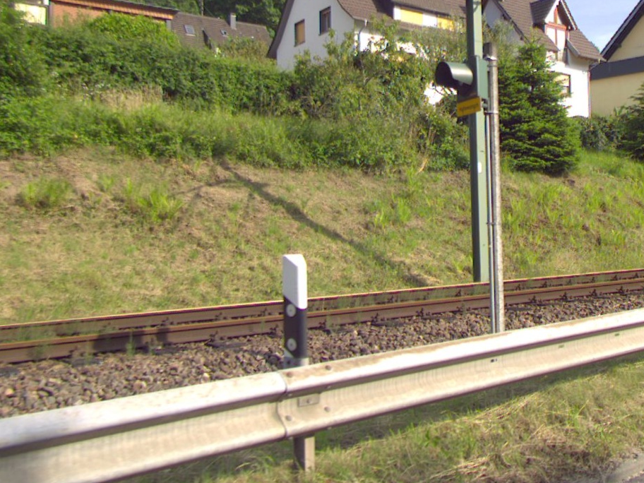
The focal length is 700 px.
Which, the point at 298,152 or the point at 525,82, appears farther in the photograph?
the point at 525,82

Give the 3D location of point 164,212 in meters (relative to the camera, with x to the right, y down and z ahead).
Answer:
(-3.16, -0.59, 14.48)

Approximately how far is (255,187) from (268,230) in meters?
1.77

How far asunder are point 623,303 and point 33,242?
9626mm

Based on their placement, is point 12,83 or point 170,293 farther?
point 12,83

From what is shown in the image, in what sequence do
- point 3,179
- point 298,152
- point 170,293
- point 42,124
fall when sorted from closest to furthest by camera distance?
point 170,293
point 3,179
point 42,124
point 298,152

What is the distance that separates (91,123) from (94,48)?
10.1 ft

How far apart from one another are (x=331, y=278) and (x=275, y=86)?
893 cm

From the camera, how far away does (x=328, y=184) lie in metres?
17.7

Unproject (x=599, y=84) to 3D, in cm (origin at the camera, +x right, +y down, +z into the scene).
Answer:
(2349, -1278, 5685)

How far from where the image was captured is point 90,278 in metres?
11.9

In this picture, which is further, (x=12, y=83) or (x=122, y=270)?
(x=12, y=83)

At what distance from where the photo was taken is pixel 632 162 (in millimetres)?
25289

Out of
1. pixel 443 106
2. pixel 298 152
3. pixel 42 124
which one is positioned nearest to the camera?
pixel 42 124

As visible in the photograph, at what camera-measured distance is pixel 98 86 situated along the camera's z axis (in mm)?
18151

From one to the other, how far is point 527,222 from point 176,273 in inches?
418

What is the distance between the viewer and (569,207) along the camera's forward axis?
20.8 metres

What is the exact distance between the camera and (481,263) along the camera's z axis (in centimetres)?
1405

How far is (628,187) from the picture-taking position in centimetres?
2362

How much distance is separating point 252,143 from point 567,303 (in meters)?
10.8

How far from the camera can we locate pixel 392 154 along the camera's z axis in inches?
757

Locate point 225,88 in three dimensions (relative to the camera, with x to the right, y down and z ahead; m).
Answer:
(-2.70, -4.19, 20.04)

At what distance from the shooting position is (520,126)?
2201 cm
